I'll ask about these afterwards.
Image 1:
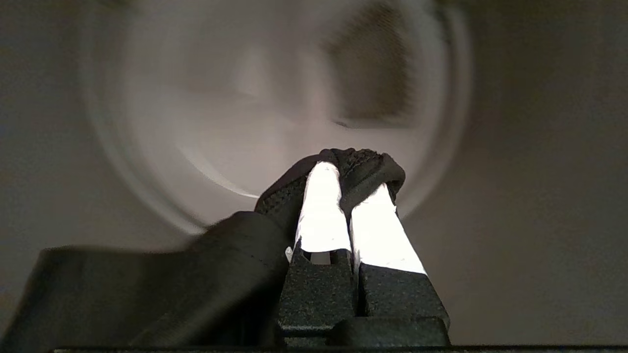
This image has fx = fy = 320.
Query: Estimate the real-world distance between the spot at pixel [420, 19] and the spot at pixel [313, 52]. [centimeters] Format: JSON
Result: {"answer_cm": 16.0}
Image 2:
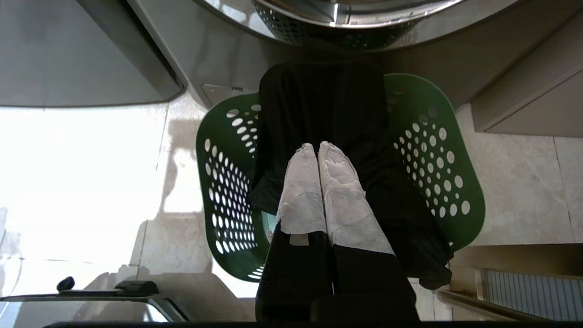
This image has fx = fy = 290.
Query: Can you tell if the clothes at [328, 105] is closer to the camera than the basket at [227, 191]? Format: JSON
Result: {"answer": true}
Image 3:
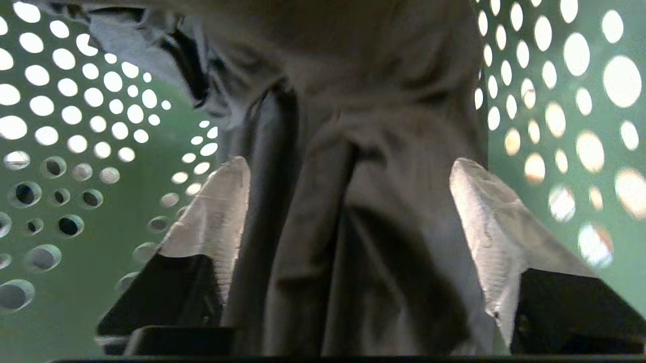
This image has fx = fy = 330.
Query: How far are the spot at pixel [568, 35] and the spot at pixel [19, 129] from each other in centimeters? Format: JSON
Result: {"answer_cm": 36.0}
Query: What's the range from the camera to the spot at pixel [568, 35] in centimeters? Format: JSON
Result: {"answer_cm": 14.0}
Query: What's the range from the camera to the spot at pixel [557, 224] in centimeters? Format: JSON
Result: {"answer_cm": 18.0}
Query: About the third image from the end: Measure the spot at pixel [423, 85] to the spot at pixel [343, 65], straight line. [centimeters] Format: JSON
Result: {"answer_cm": 12.5}
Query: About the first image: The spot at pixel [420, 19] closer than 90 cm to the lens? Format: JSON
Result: {"answer": true}
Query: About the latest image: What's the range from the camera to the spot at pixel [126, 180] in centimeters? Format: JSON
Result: {"answer_cm": 31.8}
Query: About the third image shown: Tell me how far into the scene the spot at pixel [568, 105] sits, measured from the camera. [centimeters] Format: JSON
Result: {"answer_cm": 15.5}
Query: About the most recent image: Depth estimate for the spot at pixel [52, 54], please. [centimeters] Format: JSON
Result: {"answer_cm": 27.0}
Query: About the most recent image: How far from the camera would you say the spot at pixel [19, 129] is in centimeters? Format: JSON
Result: {"answer_cm": 25.3}
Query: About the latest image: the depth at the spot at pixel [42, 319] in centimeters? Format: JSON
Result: {"answer_cm": 23.7}
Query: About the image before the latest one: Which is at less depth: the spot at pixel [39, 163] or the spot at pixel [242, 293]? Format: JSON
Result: {"answer": "spot at pixel [242, 293]"}
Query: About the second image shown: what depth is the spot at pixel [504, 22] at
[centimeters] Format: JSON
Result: {"answer_cm": 40.9}
